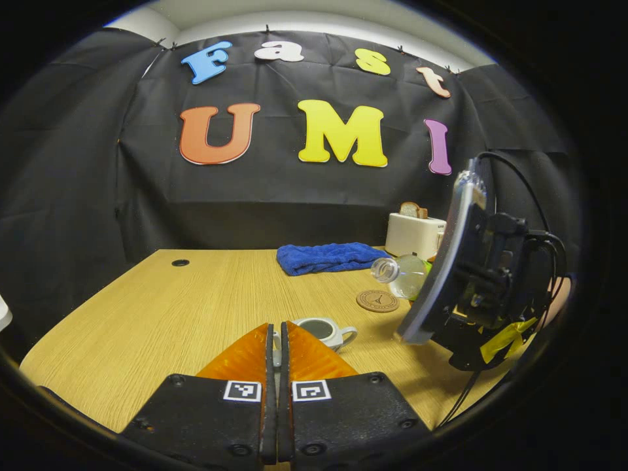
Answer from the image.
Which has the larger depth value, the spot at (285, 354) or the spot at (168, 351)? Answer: spot at (168, 351)
